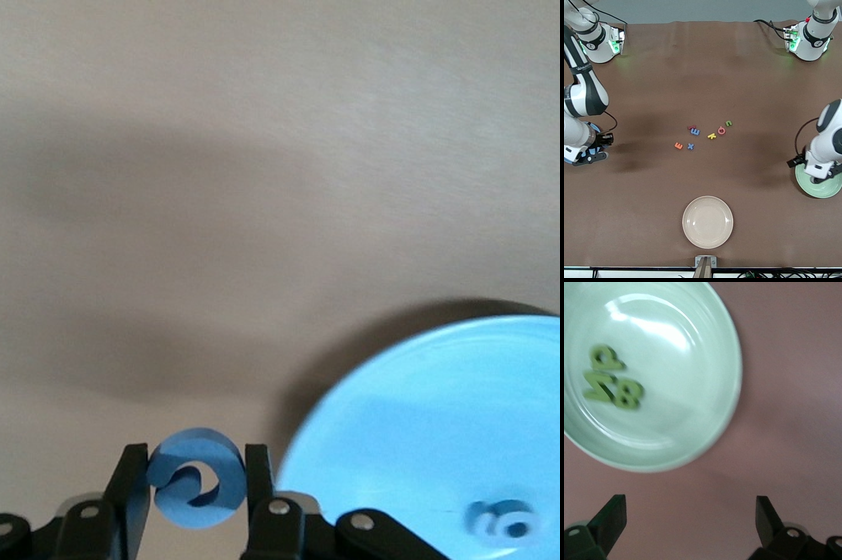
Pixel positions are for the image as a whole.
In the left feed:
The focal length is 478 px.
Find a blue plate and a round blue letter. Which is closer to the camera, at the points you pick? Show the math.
Blue plate: at (470, 420), depth ≈ 22.5 cm
Round blue letter: at (191, 480), depth ≈ 14.9 cm
Depths: 14.9 < 22.5
Answer: round blue letter
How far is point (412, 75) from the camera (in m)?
0.188
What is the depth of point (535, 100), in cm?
18.8
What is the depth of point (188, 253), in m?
0.214
